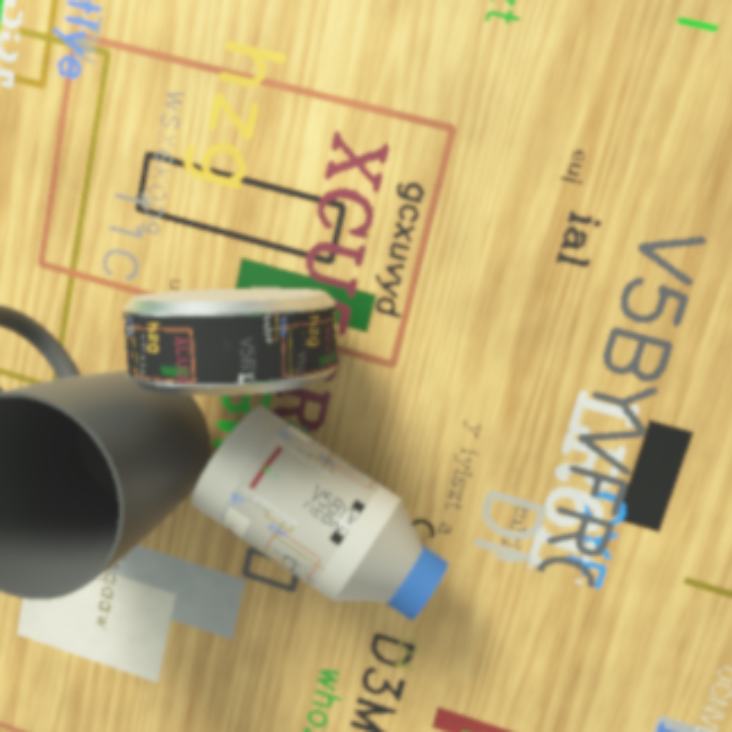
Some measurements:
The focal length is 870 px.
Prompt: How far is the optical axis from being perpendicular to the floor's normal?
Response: Approximately 74°.

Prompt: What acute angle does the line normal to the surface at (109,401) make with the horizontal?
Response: Approximately 3°.

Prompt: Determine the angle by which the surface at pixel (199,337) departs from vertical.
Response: Approximately 85°.

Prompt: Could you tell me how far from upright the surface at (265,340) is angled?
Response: Approximately 52°.

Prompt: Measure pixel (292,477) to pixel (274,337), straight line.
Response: Approximately 6.7 centimeters.

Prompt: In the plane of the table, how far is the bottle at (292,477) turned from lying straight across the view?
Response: Approximately 32°.

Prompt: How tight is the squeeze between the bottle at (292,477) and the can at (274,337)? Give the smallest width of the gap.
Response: Approximately 1.5 centimeters.

